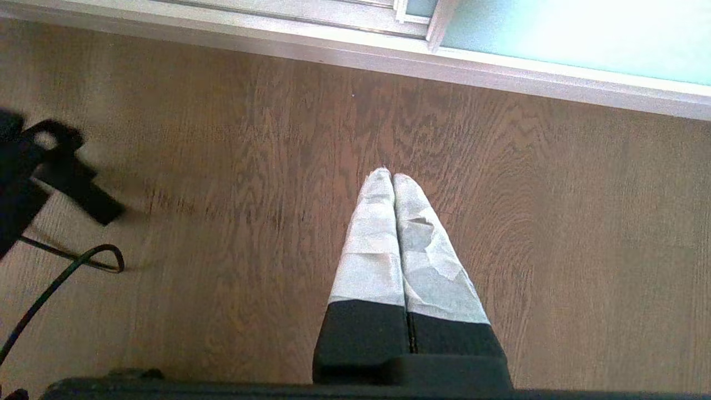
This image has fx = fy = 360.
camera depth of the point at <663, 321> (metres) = 0.574
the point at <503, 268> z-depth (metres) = 0.578
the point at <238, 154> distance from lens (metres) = 0.581
